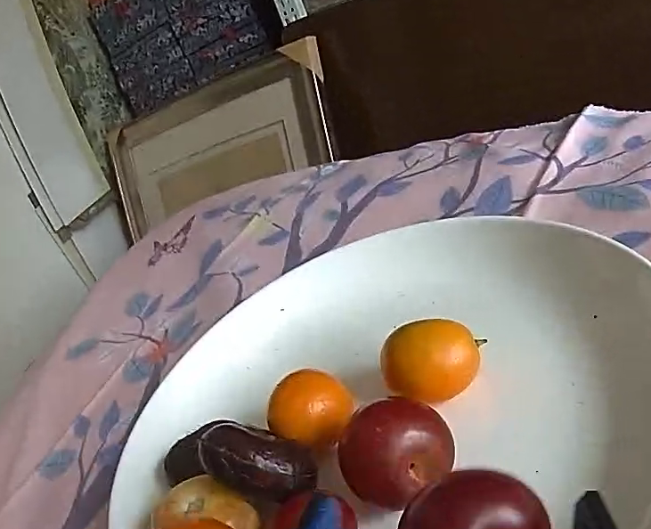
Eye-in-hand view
What distance is pixel [533, 14] from the camera at, in cm? Format: JSON
Answer: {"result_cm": 87.2}
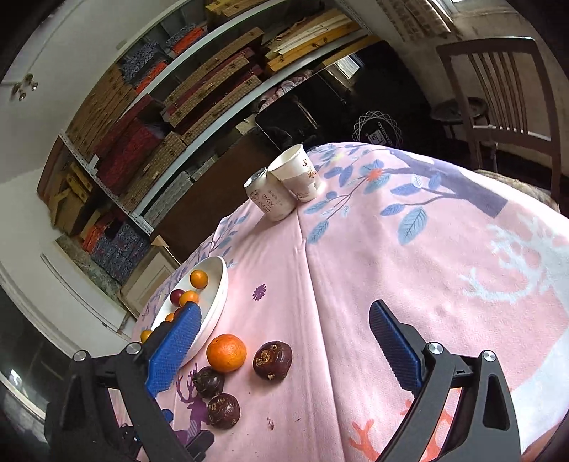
What distance is pixel [389, 402] from the camera at, in cm? Format: JSON
Answer: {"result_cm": 10.4}
